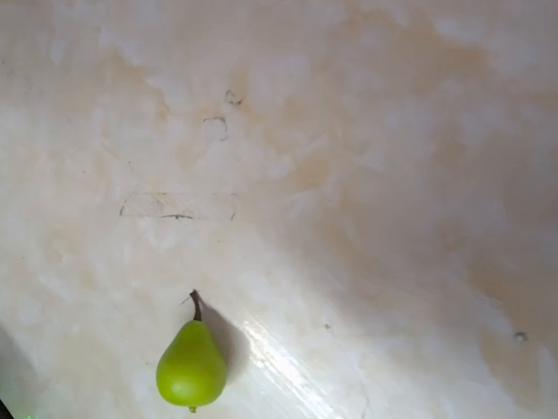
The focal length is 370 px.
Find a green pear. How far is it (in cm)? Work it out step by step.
Position in the image: (191, 368)
Opposite edges: (172, 341), (226, 367)
Size in pixels = √((226 − 172)² + (367 − 341)²) = 60 px
Actual size ≈ 2.7 cm
Depth = focal length × actual size ÷ size in pixels = 370 × 2.7 ÷ 60 = 16.7 cm
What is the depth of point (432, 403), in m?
0.14
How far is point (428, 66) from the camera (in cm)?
13.7
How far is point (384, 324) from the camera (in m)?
0.15
